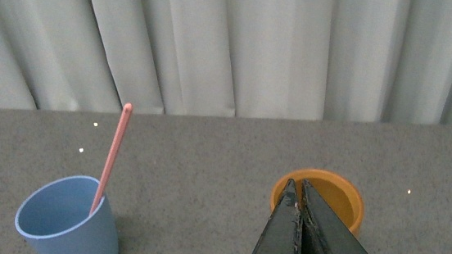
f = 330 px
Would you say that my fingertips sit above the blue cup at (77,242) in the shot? Yes.
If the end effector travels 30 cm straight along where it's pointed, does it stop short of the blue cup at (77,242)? No
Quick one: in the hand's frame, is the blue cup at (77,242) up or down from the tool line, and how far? Move 19.2 cm down.
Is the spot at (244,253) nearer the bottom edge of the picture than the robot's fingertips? Yes.
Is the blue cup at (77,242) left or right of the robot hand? Left, judging by the image.
